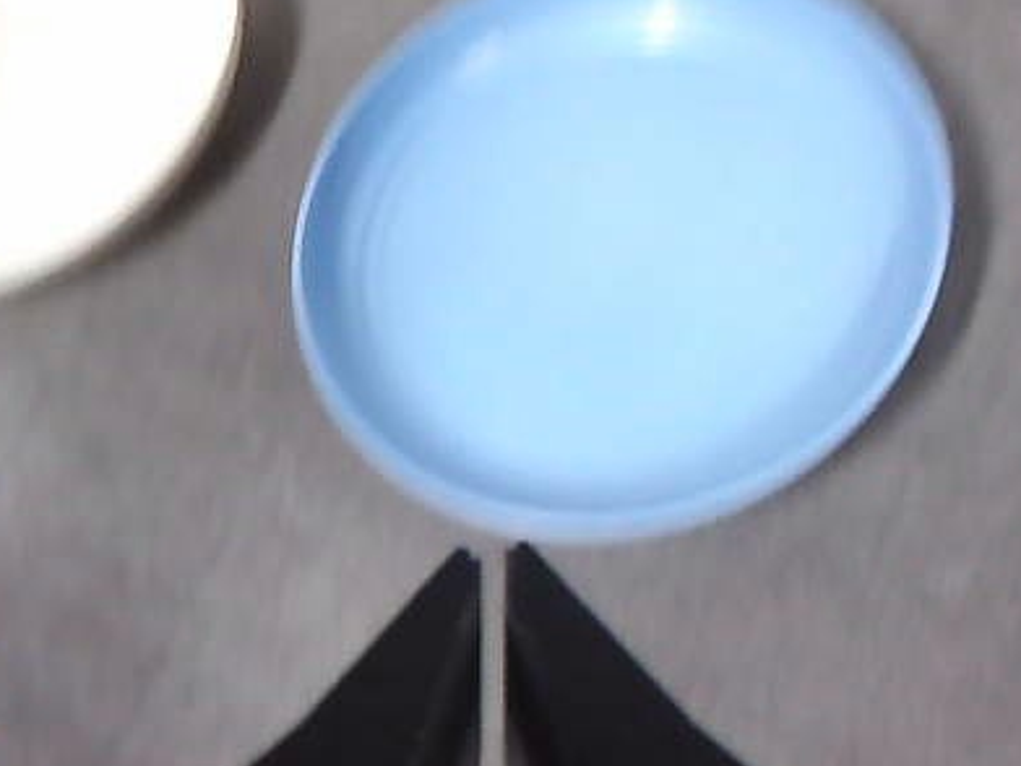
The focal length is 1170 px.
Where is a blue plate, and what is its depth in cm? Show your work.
Pixel: (626, 217)
Edges: (298, 321), (950, 158)
Size in the image = √((950 − 298)² + (321 − 158)²) = 672 px
Real size ≈ 19.9 cm
Distance from the camera = focal length × real size ÷ size in the image = 1170 × 19.9 ÷ 672 = 34.6 cm
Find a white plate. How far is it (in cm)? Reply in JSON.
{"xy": [16, 79], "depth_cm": 47.9}
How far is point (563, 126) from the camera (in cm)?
39.3
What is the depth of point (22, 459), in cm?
41.1
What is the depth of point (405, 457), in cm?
34.8
